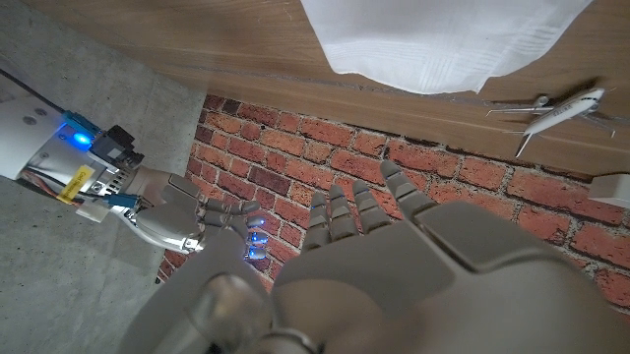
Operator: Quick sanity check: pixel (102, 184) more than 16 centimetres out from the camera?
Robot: Yes.
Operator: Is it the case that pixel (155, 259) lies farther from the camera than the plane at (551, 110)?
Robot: Yes.
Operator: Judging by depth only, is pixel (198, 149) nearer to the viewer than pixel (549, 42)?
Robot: No.
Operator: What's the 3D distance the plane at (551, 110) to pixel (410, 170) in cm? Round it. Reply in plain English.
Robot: The plane at (551, 110) and pixel (410, 170) are 35 centimetres apart.
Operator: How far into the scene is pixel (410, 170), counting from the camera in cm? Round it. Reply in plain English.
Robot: The distance from the camera to pixel (410, 170) is 60 centimetres.
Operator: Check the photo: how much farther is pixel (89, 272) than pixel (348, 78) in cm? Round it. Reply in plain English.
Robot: Behind pixel (348, 78), at a greater camera distance, sits pixel (89, 272), by 51 centimetres.
